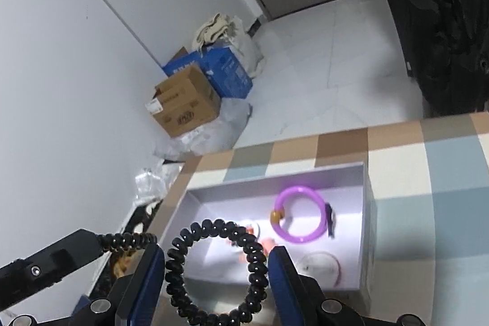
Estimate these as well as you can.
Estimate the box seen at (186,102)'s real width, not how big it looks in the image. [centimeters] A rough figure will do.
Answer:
29 centimeters
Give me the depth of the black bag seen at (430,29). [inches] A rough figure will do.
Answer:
10 inches
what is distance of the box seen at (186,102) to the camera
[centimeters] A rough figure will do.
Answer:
114 centimeters
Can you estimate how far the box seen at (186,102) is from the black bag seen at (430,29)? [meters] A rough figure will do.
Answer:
0.99 meters
